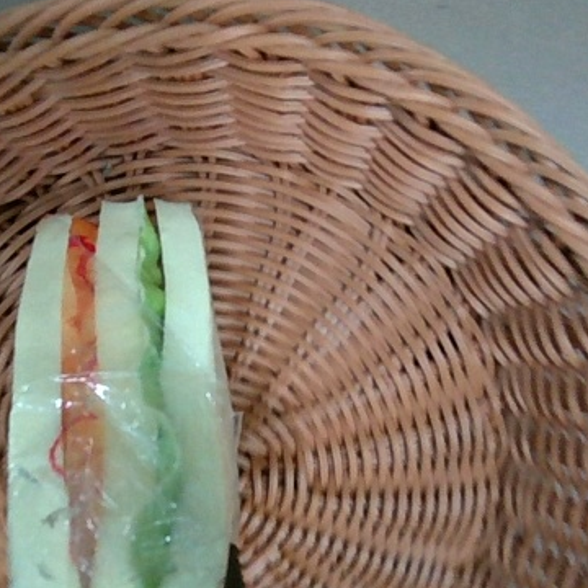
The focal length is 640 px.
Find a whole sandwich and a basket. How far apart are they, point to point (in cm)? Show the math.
Whole sandwich: pixel (123, 476), depth ≈ 12.6 cm
Basket: pixel (471, 453), depth ≈ 21.8 cm
Difference in the image plane ≈ 10.7 cm
Depth difference = 21.8 - 12.6 = 9.2 cm
Total distance = √(difference in the image plane² + depth difference²) = √(10.7² + 9.2²) = 14.1 cm
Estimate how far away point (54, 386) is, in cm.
13.1
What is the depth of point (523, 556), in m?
0.210
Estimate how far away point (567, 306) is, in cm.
18.6
